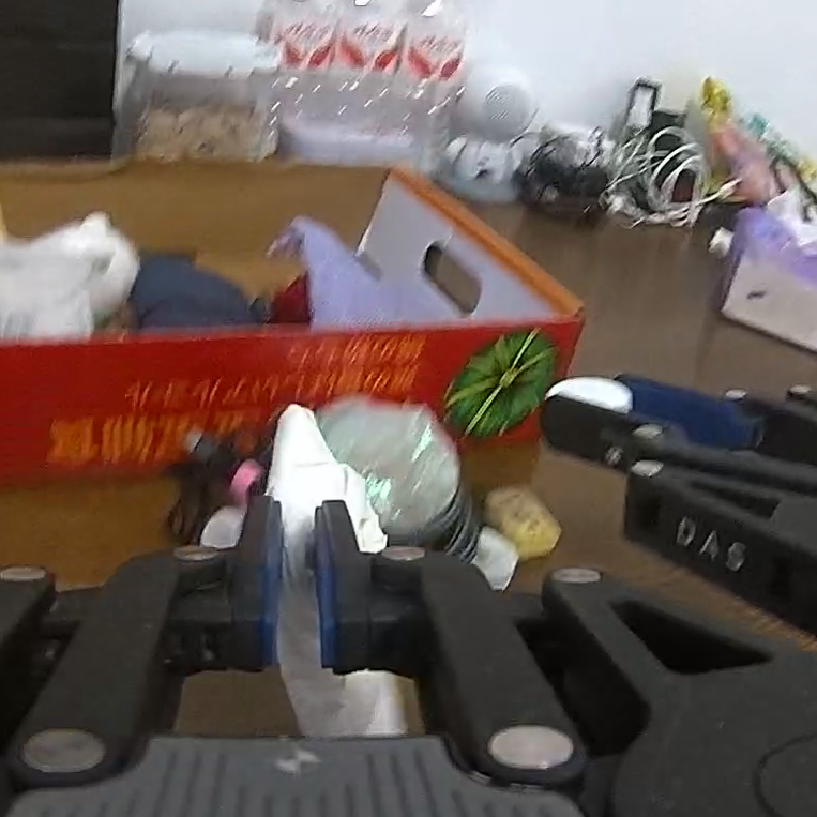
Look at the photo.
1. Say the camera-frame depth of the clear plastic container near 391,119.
732 mm.
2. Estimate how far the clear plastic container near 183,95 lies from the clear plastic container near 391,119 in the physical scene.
223 mm.
